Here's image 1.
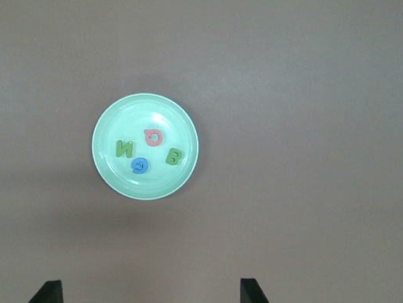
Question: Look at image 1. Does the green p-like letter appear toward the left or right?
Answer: left

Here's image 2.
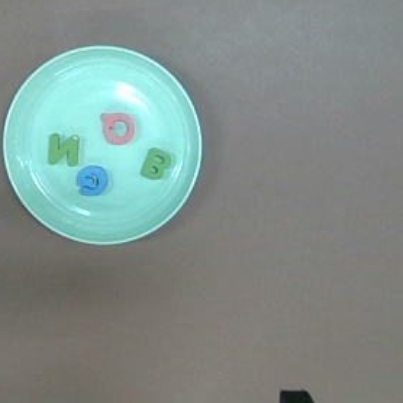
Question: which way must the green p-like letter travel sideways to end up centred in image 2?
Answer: right

